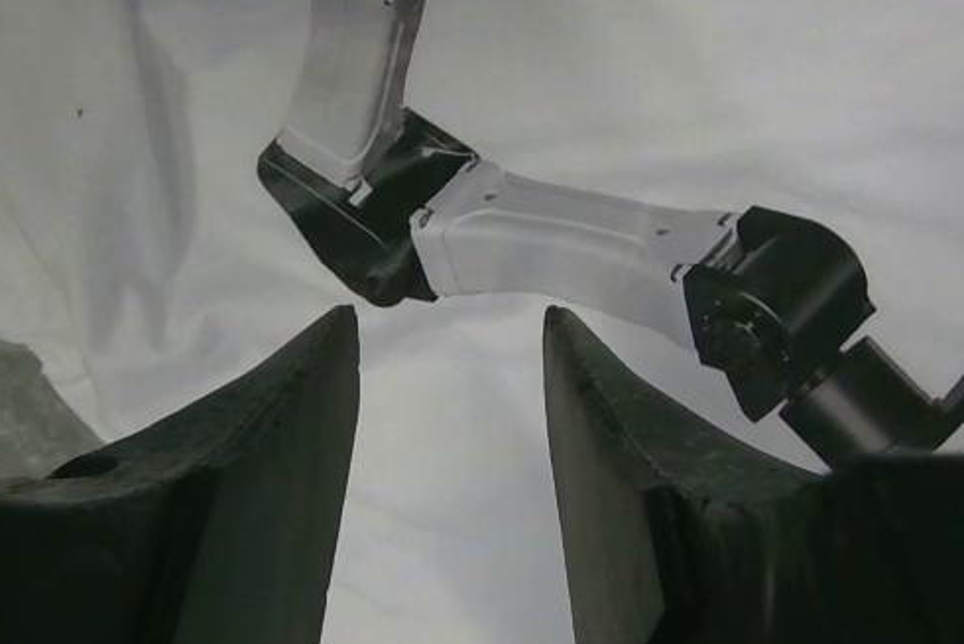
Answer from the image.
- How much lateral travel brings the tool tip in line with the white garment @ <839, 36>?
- 4.7 in right.
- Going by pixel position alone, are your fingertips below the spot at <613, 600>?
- No.
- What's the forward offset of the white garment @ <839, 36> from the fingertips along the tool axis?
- 4.7 in.
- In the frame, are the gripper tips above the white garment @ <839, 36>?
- No.
